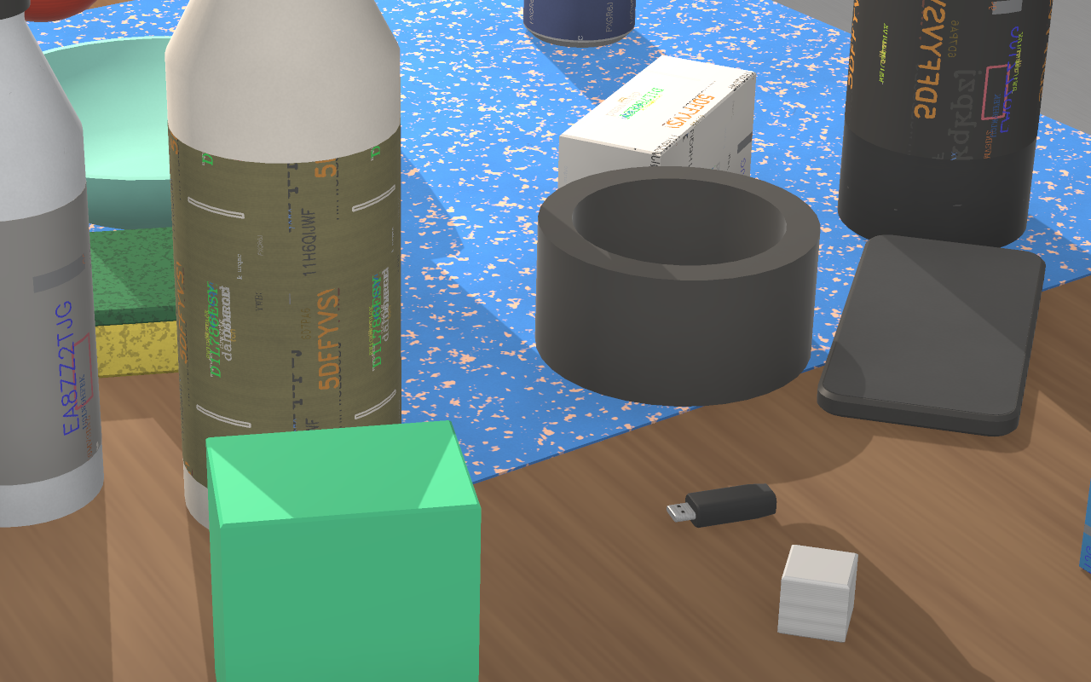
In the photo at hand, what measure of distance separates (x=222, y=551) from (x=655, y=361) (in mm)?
253

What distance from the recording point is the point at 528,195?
1.051m

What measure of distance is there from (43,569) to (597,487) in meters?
0.180

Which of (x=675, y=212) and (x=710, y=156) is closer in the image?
(x=675, y=212)

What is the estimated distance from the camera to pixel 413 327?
0.940 m

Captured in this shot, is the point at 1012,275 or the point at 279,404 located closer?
the point at 279,404

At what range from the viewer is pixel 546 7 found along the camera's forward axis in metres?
1.202

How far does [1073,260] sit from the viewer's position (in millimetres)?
1007

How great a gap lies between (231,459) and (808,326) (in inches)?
11.15

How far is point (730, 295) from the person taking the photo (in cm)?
87.4

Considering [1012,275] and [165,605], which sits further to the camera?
[1012,275]

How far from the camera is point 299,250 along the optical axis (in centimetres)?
75.6

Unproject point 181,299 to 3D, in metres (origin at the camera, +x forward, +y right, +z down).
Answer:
(0.783, -0.110, -0.013)

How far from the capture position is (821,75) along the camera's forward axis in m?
1.184

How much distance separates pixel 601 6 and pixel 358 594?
56.9cm

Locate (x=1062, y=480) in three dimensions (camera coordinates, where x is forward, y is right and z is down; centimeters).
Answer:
(85.2, 17.0, 4.6)

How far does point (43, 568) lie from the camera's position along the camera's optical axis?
0.788 meters
